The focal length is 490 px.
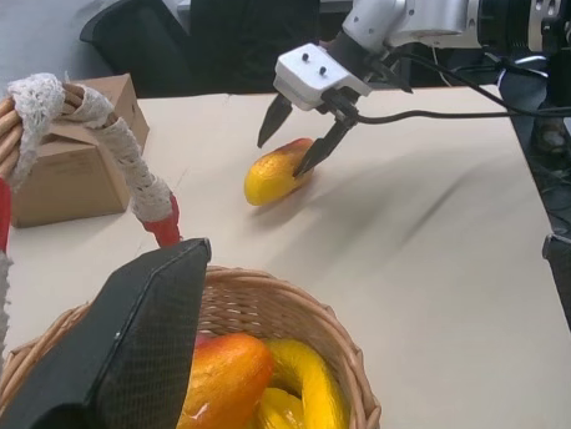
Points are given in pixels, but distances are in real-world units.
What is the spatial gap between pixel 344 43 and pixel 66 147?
303mm

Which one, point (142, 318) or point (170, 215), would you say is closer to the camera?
point (142, 318)

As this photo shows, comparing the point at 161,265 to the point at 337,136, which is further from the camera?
the point at 337,136

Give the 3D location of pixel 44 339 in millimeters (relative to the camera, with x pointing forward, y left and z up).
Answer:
(287, 136, -71)

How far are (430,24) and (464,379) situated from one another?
10.47 inches

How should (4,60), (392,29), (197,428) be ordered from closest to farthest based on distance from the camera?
(197,428)
(392,29)
(4,60)

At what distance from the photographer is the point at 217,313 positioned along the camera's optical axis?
1.046ft

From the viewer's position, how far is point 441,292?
0.398 metres

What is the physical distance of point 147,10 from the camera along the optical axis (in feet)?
3.435

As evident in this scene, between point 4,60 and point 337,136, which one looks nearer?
point 337,136

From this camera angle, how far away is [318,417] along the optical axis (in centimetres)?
24.9

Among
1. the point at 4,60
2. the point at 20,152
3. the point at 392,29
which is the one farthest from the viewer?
the point at 4,60

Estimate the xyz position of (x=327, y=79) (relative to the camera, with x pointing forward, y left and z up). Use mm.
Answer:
(385, -33, 106)

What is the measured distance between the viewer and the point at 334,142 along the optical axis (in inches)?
17.98

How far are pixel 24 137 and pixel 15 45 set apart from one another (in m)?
0.808

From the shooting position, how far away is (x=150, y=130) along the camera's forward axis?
0.746 meters

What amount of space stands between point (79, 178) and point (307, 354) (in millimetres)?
356

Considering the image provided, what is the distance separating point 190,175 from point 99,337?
54.9 centimetres

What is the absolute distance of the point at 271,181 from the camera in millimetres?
495

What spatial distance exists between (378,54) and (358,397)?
0.928 feet

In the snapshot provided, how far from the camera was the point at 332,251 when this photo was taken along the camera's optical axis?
0.455 m

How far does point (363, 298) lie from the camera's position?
1.325 ft

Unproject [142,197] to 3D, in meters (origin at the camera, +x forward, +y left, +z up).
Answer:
(0.246, 0.069, 0.008)
